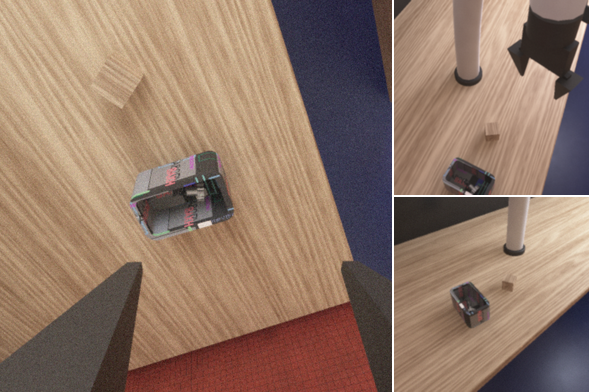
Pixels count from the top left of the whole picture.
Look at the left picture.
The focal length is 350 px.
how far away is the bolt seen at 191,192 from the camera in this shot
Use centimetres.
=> 44.4 cm
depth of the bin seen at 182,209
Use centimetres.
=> 46.5 cm
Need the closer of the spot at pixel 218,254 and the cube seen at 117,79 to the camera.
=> The cube seen at 117,79
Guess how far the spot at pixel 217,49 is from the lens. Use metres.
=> 0.375 m
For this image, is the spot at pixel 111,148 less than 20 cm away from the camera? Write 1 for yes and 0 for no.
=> 0
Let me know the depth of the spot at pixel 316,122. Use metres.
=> 1.083 m
